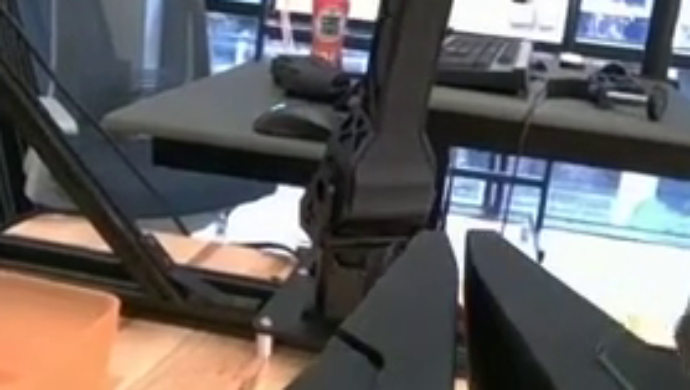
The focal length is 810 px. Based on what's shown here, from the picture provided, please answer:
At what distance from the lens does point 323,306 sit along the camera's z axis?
630 mm

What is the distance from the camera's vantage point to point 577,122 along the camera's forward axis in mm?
914

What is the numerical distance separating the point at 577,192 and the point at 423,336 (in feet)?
11.321

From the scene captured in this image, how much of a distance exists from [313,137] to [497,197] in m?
2.542

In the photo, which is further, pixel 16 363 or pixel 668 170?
pixel 668 170

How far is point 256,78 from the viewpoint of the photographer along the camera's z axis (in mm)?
1361

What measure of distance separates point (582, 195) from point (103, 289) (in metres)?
2.976

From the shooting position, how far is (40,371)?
0.450 metres

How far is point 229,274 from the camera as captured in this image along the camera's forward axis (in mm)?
700

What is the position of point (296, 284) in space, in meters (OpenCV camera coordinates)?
(-0.039, 0.073, 0.685)

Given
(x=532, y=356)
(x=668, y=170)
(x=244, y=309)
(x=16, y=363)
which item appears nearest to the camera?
(x=532, y=356)

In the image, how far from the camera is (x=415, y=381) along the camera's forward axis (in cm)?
6.6

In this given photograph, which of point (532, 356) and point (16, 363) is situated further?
point (16, 363)

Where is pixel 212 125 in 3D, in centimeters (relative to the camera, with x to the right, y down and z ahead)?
(-16.7, -9.0, 102.9)

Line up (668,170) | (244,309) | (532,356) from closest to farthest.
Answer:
(532,356)
(244,309)
(668,170)

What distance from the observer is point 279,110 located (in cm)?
107.8

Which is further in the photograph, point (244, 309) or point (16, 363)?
point (244, 309)

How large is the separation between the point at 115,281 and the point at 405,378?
0.630 m

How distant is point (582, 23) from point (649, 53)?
1864 mm

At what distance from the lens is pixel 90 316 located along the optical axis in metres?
0.530

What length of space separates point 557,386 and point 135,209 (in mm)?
610

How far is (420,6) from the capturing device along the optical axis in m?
0.504

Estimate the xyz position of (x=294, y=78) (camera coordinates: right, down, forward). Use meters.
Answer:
(-0.080, -0.188, 1.282)
